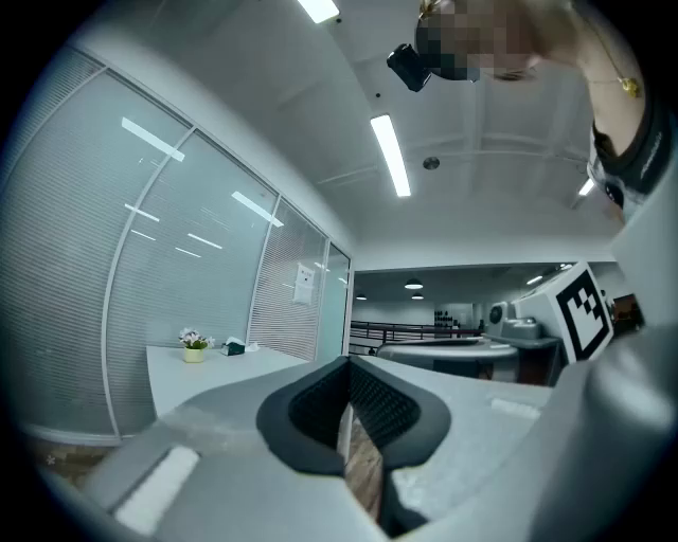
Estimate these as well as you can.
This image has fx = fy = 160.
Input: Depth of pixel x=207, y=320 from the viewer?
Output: 37.9 inches
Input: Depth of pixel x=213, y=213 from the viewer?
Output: 39.1 inches
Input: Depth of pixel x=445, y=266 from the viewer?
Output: 97.7 inches
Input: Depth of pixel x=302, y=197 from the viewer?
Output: 74.4 inches
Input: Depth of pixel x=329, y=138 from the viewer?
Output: 73.5 inches
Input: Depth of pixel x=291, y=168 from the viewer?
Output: 66.9 inches
